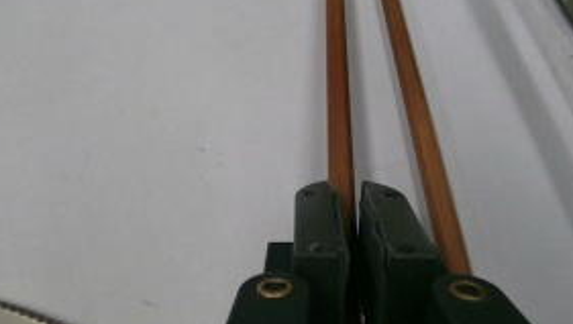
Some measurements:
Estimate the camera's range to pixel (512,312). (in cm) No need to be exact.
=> It's 6 centimeters away.
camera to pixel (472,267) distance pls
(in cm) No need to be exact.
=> Around 12 centimeters.
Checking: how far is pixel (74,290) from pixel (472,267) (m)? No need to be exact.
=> My estimate is 0.11 meters.
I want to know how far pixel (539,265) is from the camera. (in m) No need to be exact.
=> Looks like 0.12 meters.
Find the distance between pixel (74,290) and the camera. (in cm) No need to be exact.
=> 12 centimeters from the camera.
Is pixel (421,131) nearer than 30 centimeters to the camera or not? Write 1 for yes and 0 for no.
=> 1
